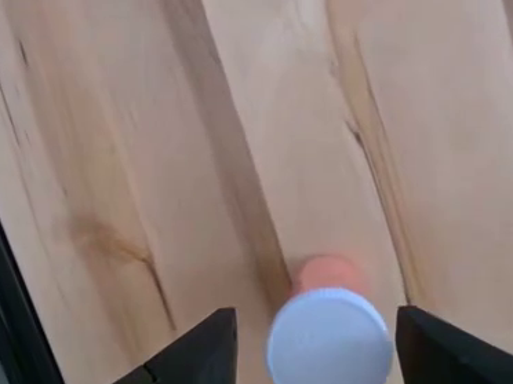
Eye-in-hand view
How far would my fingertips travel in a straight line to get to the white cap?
0.7in.

